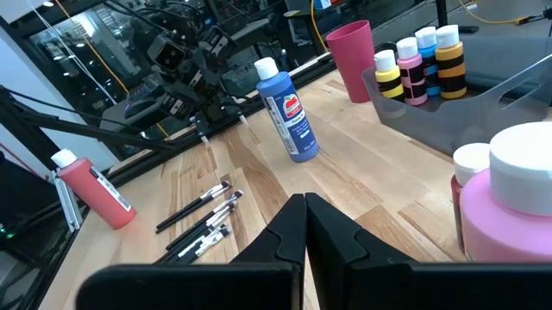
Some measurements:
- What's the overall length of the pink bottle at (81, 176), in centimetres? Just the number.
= 16.4
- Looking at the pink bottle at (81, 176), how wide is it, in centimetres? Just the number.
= 5.2
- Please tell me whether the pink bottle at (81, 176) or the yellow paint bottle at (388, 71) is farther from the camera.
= pink bottle
